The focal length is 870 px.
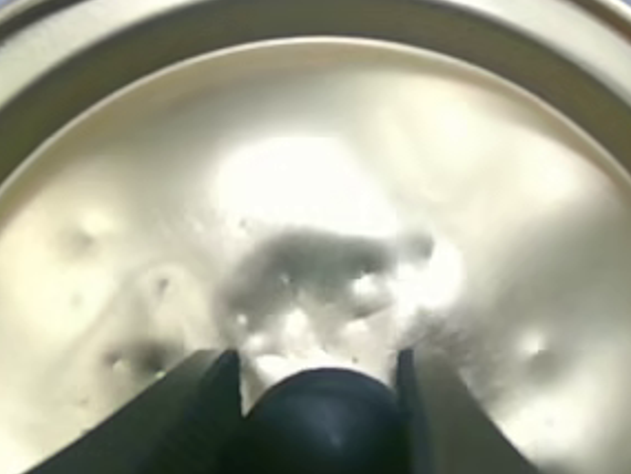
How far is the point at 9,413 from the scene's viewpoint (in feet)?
0.509

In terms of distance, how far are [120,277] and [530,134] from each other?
74 millimetres

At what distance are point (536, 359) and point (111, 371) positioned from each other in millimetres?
72

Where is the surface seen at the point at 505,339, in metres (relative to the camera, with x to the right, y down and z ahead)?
(0.032, 0.017, 0.142)

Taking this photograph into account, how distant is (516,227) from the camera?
14.3 cm

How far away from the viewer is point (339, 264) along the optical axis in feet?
0.475

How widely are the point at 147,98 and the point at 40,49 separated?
0.019 metres

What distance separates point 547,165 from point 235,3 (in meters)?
0.060

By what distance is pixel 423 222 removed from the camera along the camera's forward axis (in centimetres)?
14.4

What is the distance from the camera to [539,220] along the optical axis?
143 millimetres

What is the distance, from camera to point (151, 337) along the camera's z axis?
0.152m

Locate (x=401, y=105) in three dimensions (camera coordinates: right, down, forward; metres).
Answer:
(0.015, -0.023, 0.147)

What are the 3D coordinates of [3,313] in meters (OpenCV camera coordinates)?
(-0.053, 0.013, 0.155)

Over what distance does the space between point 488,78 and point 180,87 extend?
54 millimetres

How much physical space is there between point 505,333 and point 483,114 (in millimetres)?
37

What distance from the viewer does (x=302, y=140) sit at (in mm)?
147

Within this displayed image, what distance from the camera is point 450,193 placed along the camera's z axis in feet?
0.474

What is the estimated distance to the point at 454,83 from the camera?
0.482 feet
